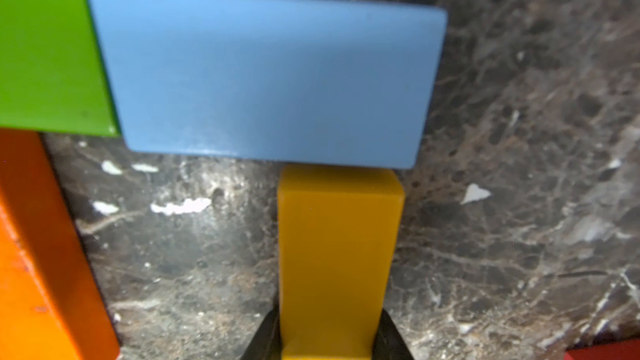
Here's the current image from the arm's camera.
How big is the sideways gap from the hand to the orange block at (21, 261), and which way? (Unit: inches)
Left 3.0 in

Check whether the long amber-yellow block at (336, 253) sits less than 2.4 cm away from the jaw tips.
No

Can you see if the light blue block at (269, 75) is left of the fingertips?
Yes

